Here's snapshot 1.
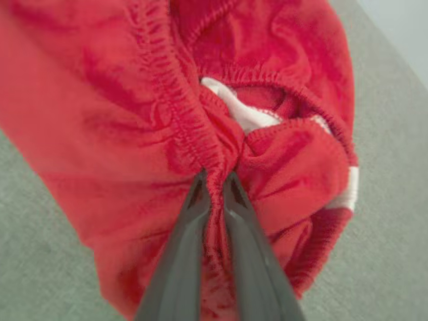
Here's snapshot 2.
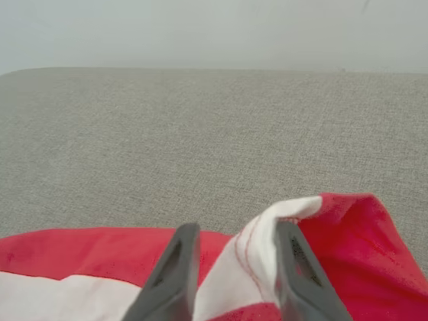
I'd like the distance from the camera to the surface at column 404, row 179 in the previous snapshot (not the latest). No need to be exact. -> 17 cm
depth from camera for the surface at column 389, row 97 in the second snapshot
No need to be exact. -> 31 cm
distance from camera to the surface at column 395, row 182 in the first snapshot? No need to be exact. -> 16 cm
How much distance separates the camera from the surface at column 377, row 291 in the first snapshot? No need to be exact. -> 14 cm
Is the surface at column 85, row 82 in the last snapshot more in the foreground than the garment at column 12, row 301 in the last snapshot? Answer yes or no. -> no
